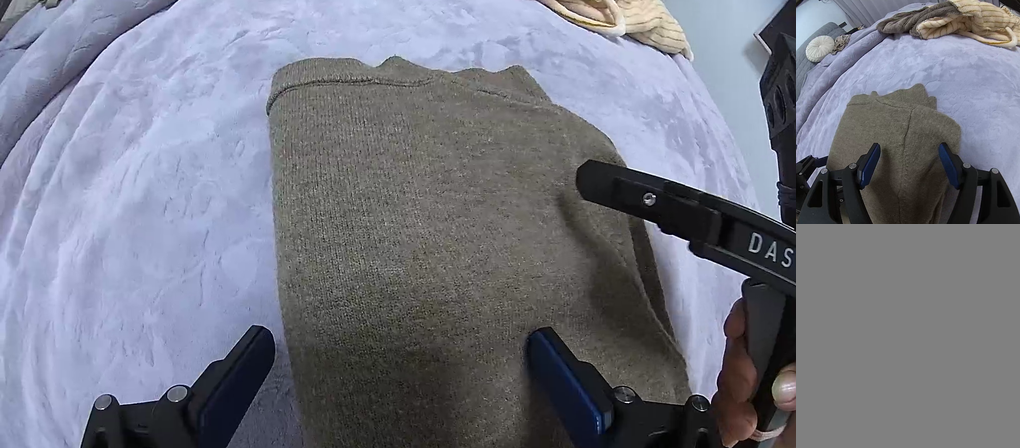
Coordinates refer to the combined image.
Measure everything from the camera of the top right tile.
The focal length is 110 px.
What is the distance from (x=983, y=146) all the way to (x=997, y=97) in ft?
0.243

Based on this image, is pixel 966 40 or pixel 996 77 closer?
pixel 996 77

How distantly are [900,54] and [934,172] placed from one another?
0.275m

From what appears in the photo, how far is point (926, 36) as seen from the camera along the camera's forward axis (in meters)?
0.240

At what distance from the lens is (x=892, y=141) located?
13.5cm

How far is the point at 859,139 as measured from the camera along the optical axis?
15.0 cm

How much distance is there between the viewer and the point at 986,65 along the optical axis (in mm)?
132

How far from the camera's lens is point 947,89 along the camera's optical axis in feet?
0.490

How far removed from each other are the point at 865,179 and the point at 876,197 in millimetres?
77

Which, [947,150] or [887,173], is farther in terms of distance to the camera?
[887,173]

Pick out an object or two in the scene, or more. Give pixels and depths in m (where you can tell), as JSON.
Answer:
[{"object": "round white cushion", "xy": [819, 48]}, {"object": "sweater", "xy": [898, 137], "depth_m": 0.135}, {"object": "small crumpled beige cloth", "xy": [842, 43], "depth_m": 0.724}, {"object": "cream striped plush garment", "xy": [989, 22]}]

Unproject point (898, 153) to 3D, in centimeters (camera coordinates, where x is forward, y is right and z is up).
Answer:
(12.5, -1.2, -5.2)

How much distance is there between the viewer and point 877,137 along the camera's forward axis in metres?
0.144

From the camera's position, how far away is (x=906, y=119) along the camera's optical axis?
14.3cm

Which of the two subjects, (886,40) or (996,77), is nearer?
(996,77)

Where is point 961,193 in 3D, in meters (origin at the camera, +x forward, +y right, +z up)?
(0.044, 0.032, -0.048)

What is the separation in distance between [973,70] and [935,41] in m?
0.140

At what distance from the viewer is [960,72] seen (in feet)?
0.485
